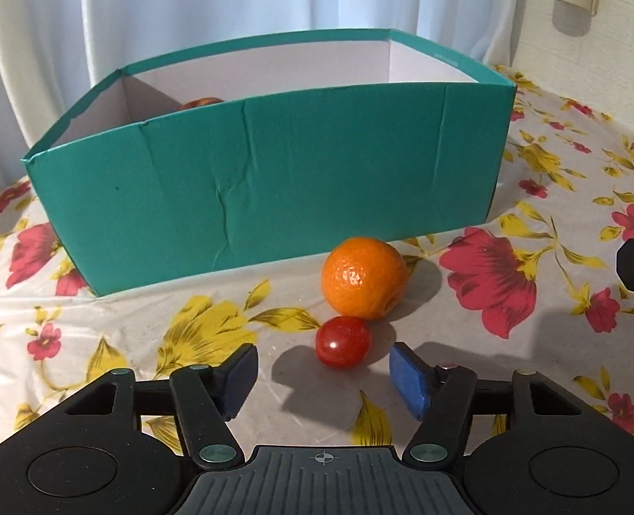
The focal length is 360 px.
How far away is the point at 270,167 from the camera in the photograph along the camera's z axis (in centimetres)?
17.6

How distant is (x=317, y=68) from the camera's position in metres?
0.332

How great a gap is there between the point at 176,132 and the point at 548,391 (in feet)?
0.568

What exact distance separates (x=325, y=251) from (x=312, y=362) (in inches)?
3.00

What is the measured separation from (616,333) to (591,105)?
52.5cm

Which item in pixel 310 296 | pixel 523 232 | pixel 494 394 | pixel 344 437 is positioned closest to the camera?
pixel 494 394

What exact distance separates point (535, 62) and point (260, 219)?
675mm

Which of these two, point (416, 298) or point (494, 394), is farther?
point (416, 298)

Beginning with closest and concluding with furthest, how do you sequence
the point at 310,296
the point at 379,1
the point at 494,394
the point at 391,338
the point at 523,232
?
1. the point at 494,394
2. the point at 391,338
3. the point at 310,296
4. the point at 523,232
5. the point at 379,1

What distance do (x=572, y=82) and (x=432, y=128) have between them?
1.839 ft

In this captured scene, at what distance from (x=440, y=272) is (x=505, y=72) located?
1.947 ft

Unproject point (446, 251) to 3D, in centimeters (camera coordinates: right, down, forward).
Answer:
(8.6, -0.4, 22.7)

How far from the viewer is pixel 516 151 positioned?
13.23 inches

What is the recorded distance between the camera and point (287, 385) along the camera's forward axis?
168 millimetres

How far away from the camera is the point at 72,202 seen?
0.523ft

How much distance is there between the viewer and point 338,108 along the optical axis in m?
0.161

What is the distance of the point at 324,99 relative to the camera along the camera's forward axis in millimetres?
156

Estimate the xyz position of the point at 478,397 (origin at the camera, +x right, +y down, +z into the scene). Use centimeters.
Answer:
(4.4, 3.8, 8.5)

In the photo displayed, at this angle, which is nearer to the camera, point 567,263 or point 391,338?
point 391,338

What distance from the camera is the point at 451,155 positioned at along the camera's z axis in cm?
19.5

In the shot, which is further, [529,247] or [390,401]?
[529,247]

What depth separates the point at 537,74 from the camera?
0.540 metres

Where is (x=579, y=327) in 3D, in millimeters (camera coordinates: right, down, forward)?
(163, 43, 176)
